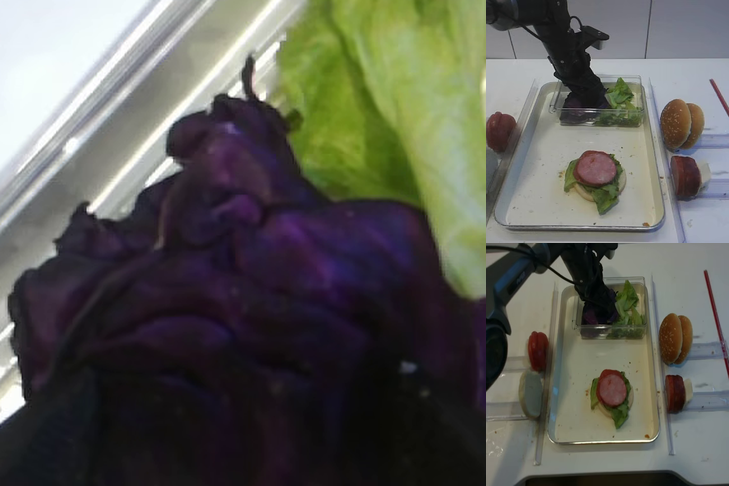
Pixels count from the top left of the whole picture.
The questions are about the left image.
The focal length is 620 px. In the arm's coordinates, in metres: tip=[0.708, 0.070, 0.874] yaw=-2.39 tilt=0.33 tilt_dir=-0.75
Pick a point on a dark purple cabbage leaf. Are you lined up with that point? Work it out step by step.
Dark purple cabbage leaf: at (248, 309)
Spot straight below the gripper: (241, 411)
Offset right in the picture ≈ 0.001 m
Offset up in the picture ≈ 0.021 m
Picture right, in the arm's axes = (cos(yaw), sin(yaw)) = (cos(-2.39), sin(-2.39)) = (-0.731, -0.683)
Picture up, in the arm's axes = (-sin(yaw), cos(yaw)) = (0.683, -0.731)
Move = offset right × picture right + offset up × picture up = 0.001 × (-0.731, -0.683) + 0.021 × (0.683, -0.731) = (0.014, -0.016) m
Target = tip + move = (0.708, 0.070) + (0.014, -0.016) = (0.722, 0.054) m
Distance to move = √(0.014² + (-0.016)²) = 0.021 m
Lined up (within 0.02 m)? 0.021 ≥ 0.02, so no
